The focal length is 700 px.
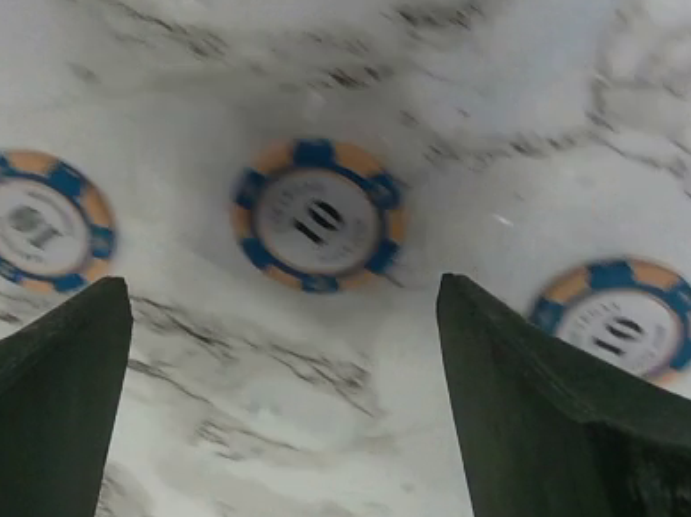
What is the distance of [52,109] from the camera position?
152mm

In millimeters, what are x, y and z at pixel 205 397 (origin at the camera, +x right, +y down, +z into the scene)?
(-40, 39, 200)

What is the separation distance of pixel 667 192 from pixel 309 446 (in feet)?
0.389

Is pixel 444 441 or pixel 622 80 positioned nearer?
pixel 622 80

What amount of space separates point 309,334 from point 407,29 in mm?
83

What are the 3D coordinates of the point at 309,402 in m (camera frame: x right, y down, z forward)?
(-0.010, 0.039, 0.197)

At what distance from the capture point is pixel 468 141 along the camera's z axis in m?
0.148

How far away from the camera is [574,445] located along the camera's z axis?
2.96 inches

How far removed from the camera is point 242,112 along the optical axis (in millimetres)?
149

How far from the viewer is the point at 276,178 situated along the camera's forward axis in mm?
157

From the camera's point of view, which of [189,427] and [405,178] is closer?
[405,178]

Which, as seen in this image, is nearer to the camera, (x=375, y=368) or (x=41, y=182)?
(x=41, y=182)

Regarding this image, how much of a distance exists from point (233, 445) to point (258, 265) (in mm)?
67

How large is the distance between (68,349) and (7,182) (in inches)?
2.98

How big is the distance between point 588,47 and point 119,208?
0.111m

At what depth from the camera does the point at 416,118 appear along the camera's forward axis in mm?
146

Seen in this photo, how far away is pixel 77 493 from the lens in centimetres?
11.3

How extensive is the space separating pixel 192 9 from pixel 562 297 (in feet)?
0.348

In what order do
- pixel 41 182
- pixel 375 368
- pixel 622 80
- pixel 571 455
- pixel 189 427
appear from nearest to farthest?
pixel 571 455 < pixel 622 80 < pixel 41 182 < pixel 375 368 < pixel 189 427

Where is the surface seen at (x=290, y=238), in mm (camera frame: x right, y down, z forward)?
(-13, -5, 166)

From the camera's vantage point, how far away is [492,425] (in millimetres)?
108

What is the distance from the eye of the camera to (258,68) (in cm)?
14.3

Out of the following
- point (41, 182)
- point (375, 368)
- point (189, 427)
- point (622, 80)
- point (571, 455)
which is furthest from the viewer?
point (189, 427)
